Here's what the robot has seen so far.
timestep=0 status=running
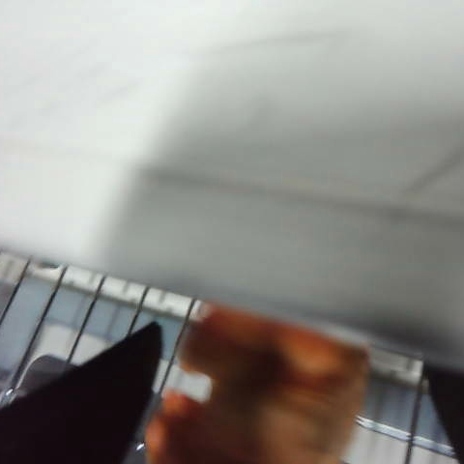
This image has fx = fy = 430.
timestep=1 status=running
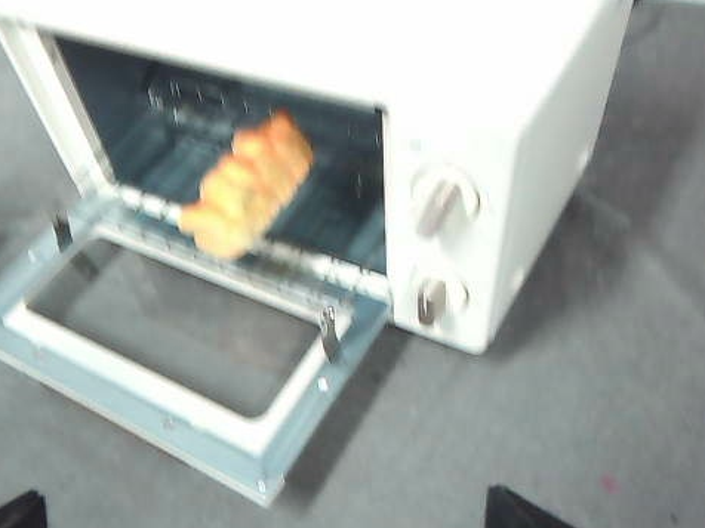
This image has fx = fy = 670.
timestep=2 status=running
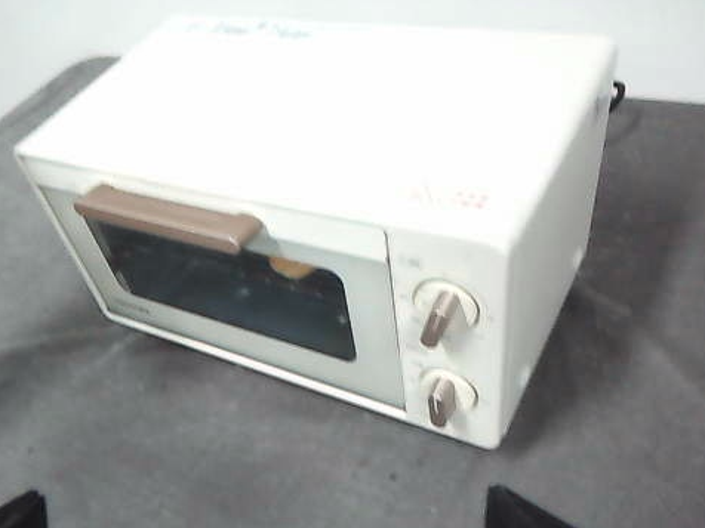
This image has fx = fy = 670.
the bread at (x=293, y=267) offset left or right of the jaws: Right: 18 millimeters
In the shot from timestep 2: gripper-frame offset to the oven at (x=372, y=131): Right: 65 millimeters, then up: 49 millimeters, then forward: 326 millimeters
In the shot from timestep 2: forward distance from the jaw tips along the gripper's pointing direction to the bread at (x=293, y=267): 312 millimeters
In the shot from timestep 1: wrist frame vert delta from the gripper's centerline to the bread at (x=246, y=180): Up: 19 millimeters
